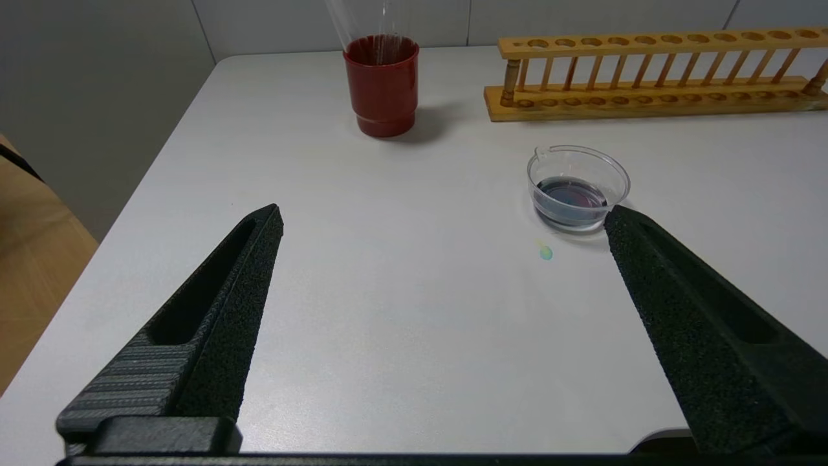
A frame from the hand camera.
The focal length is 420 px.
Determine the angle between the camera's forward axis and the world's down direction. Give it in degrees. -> 42 degrees
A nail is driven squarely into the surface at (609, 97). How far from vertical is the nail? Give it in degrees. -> 1 degree
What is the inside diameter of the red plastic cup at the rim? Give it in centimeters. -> 7cm
